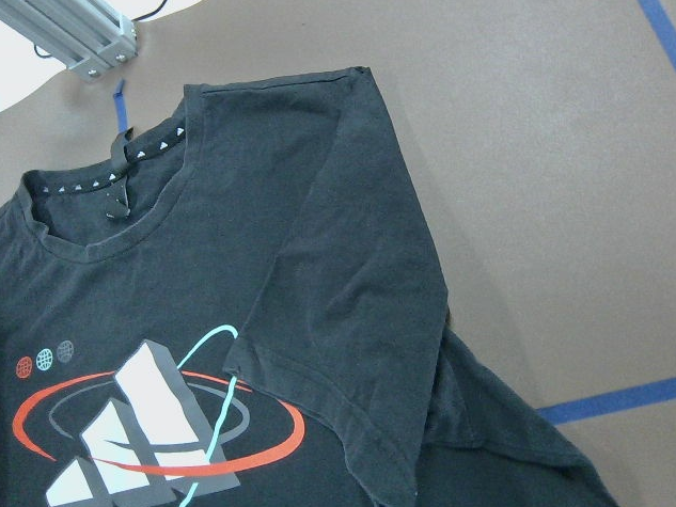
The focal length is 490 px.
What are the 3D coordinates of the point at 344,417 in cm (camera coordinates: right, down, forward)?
(0.4, 9.2, 27.7)

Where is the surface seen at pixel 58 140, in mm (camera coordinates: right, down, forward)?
(-267, -108, 470)

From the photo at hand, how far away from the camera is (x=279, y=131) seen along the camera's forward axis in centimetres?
37.6

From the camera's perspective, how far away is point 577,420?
0.259 metres

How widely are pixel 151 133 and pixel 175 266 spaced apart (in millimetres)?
122

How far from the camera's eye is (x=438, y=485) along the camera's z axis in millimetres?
274

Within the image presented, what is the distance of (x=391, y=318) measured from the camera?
0.282 metres

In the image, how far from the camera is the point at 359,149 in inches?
13.37

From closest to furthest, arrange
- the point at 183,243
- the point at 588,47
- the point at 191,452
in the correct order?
1. the point at 588,47
2. the point at 191,452
3. the point at 183,243

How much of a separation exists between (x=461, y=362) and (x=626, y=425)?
0.086 metres

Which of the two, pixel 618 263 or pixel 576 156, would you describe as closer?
pixel 618 263

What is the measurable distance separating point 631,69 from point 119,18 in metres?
0.403

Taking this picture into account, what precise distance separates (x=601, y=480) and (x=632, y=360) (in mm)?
63

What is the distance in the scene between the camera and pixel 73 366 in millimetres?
393

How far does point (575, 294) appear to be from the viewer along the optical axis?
27.4cm

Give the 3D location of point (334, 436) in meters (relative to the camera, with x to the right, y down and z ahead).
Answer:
(-0.002, 0.112, 0.303)

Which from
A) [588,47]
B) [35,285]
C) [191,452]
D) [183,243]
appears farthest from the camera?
[35,285]

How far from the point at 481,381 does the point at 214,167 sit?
0.829ft

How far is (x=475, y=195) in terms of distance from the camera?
1.014ft

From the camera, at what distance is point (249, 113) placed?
1.277 feet

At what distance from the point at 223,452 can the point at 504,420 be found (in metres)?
0.181

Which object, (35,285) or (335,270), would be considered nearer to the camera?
(335,270)
